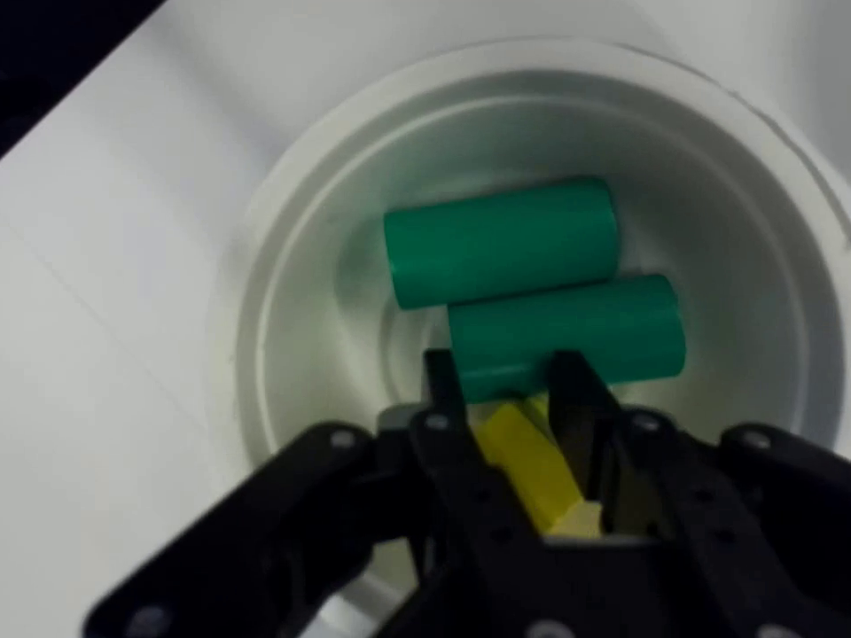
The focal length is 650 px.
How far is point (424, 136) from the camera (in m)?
0.16
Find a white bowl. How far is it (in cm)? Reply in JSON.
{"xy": [530, 112], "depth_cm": 16.8}
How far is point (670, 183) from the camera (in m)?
0.18
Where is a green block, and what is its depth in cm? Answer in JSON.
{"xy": [526, 240], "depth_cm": 18.2}
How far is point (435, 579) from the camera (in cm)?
9.0
